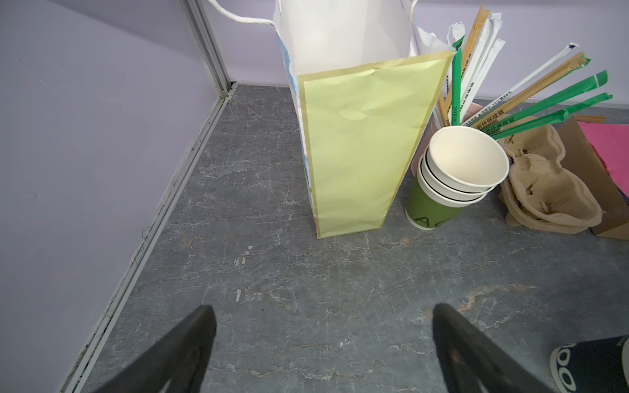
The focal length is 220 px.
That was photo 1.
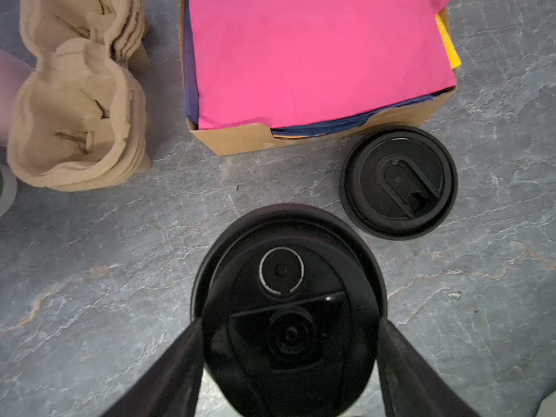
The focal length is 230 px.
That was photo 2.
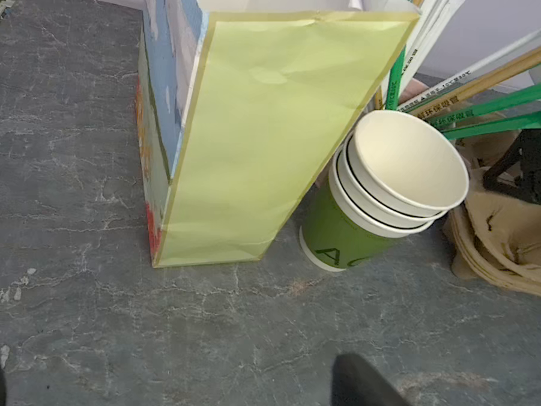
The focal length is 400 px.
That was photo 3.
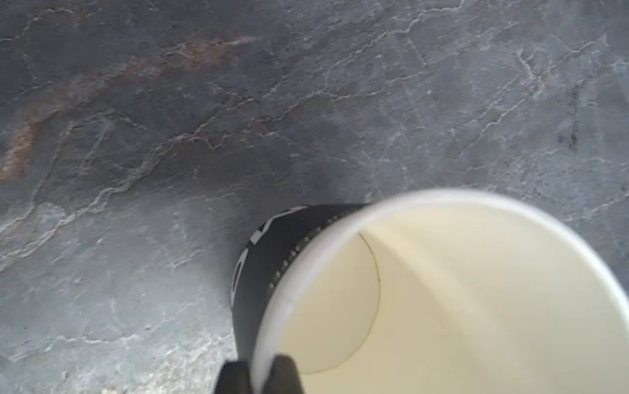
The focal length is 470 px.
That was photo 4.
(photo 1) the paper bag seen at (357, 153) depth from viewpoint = 0.21 m
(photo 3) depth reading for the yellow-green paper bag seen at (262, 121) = 0.24 m
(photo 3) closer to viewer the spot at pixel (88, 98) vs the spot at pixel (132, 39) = the spot at pixel (88, 98)
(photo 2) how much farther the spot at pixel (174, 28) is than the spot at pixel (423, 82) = 0.10 m
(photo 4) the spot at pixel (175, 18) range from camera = 0.18 m
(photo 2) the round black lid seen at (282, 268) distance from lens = 0.09 m
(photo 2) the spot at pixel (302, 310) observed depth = 0.09 m
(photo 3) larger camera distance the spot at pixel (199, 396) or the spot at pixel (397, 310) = the spot at pixel (397, 310)
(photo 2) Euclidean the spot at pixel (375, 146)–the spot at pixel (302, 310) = 0.14 m
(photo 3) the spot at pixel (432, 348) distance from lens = 0.45 m
